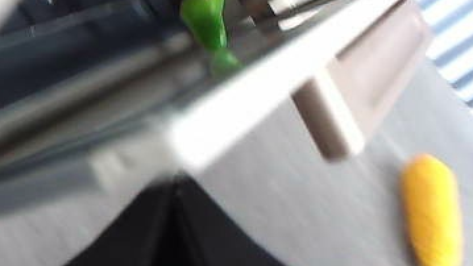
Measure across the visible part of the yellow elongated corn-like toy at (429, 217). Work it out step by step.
True span ≈ 4.5 cm
Edges: (408, 220), (460, 213)
Span in the image = √((460 - 408)² + (220 - 213)²) = 52 px
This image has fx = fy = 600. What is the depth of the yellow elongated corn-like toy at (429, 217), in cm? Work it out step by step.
Distance from the camera = focal length · true span / span in the image = 600 · 4.5 / 52 = 51.9 cm
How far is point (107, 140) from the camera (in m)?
0.098
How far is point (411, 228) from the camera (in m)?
0.528
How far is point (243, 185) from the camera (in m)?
0.416
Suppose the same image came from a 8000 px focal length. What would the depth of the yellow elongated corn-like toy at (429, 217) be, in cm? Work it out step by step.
Distance from the camera = focal length · true span / span in the image = 8000 · 4.5 / 52 = 692.3 cm
